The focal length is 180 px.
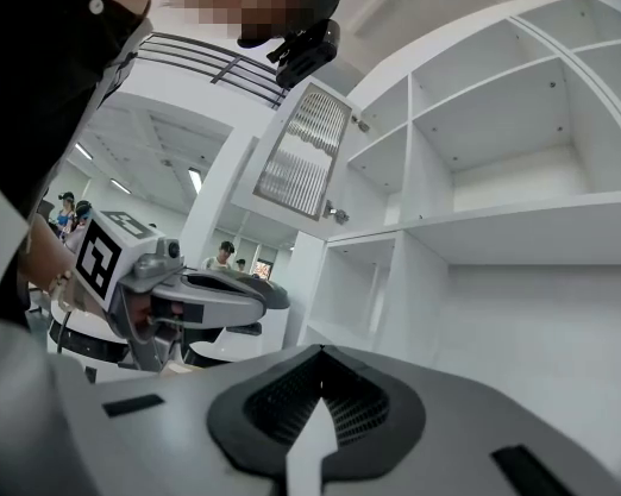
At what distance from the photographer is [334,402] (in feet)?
0.263

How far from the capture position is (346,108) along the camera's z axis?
0.649 metres

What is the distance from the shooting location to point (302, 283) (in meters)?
1.260

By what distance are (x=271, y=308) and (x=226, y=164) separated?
4.445ft

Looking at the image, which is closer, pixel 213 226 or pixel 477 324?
pixel 477 324

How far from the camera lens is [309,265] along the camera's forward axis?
125.0cm

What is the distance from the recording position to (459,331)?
0.329m

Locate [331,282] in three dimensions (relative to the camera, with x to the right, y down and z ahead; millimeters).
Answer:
(64, 107, 546)

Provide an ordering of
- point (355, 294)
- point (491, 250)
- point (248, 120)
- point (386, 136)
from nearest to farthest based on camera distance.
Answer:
point (491, 250) < point (386, 136) < point (355, 294) < point (248, 120)

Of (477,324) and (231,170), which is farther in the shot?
(231,170)

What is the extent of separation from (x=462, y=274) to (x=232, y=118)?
84.78 inches

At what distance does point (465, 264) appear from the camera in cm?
36.1

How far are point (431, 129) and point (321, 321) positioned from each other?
63.4 cm

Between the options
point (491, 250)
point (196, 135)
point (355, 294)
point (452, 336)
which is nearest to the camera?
point (491, 250)

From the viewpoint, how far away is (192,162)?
247.7 cm

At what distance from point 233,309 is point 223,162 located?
172.6 cm

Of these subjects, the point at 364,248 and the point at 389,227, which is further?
the point at 364,248

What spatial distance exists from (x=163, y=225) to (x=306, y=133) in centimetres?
607.9

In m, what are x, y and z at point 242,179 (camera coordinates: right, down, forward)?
(-0.190, -0.191, 0.474)

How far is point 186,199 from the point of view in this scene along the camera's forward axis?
429.2cm

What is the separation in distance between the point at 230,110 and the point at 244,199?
178.7 centimetres

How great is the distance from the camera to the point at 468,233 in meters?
0.239

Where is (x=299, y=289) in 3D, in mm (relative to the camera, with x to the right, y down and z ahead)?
(-84, 302, 1282)
